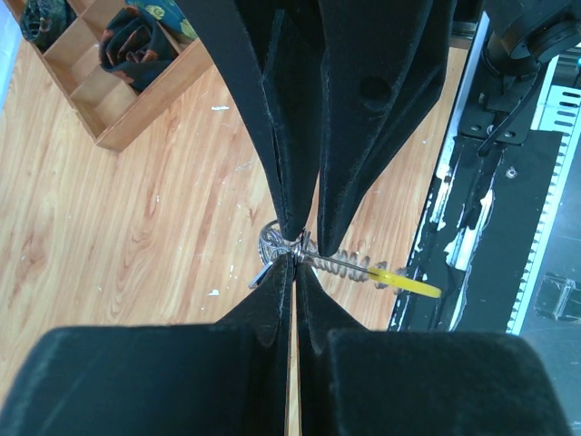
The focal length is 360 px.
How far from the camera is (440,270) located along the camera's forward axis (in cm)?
40.6

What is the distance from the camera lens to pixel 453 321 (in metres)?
0.398

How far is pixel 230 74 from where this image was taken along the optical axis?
3.74 inches

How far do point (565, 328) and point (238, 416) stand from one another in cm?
44.9

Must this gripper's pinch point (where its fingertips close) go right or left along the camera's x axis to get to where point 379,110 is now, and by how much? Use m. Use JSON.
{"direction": "right", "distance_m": 0.021}

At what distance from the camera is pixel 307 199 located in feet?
0.460

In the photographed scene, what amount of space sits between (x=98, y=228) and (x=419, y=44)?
0.555m

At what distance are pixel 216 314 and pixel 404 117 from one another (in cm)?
41.1

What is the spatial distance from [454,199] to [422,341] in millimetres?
412

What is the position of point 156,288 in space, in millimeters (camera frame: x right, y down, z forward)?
(-199, 96, 503)

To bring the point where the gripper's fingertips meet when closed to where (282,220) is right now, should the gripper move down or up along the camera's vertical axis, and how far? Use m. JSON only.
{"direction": "up", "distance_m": 0.019}

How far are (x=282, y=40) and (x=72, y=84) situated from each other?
58.7cm

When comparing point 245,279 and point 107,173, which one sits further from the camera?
point 107,173

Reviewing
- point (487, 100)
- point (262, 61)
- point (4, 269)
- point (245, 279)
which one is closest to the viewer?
point (262, 61)

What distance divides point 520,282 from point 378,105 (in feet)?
1.262

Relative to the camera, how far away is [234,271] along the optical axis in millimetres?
473

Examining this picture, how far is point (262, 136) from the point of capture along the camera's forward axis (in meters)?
0.110

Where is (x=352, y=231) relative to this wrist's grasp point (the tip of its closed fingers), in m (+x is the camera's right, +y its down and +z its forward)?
(0.070, -0.006, 0.286)

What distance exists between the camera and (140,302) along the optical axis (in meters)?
0.510

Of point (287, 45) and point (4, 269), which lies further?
point (4, 269)

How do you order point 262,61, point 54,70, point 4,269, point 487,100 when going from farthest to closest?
1. point 4,269
2. point 54,70
3. point 487,100
4. point 262,61

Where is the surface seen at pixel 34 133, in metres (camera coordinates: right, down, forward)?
(-0.433, -0.144, 0.580)

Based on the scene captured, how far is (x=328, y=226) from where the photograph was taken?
127 millimetres

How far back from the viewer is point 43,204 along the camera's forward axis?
1.862 ft

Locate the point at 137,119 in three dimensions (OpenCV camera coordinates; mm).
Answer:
(-224, -144, 497)

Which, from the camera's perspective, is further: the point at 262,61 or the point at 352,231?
the point at 352,231

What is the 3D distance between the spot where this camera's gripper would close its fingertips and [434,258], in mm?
306
